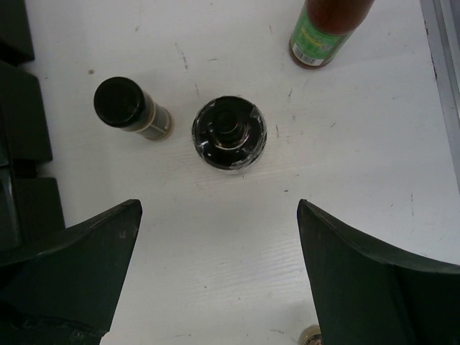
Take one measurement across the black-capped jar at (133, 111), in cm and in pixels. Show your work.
Physical span ≈ 3.6 cm
Opposite edges: (127, 130), (141, 89)
Span in the image = √((141 − 127)² + (130 − 89)²) = 43 px
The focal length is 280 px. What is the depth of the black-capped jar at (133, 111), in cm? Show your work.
Depth = focal length × physical span / span in the image = 280 × 3.6 / 43 = 23.4 cm
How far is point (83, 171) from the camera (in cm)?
33.0
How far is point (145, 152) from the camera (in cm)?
32.8
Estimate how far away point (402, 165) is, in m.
0.316
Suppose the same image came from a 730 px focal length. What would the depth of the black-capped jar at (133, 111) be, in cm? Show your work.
Depth = focal length × physical span / span in the image = 730 × 3.6 / 43 = 61.1 cm
